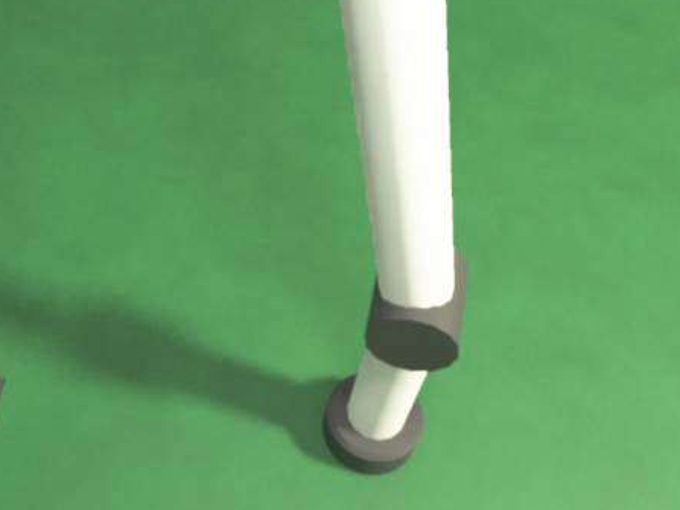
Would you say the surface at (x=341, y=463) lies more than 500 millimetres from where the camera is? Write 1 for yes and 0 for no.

1

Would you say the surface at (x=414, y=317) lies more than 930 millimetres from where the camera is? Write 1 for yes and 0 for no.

0

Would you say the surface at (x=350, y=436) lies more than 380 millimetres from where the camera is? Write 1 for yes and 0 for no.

1

